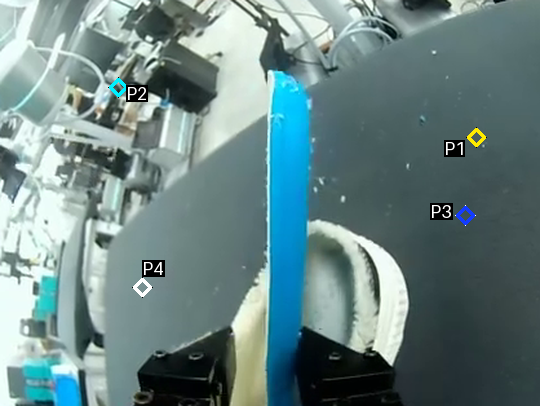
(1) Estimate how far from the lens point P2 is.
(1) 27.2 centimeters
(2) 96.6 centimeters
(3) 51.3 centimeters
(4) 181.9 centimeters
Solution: 4
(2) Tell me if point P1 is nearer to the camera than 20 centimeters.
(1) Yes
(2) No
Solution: 1
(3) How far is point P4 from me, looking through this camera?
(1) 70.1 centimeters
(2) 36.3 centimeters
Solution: 2
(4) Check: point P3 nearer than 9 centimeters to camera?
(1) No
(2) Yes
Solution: 1
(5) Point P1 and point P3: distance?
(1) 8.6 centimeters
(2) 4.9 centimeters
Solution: 2
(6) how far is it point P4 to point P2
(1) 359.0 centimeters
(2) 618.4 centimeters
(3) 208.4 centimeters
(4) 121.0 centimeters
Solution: 3
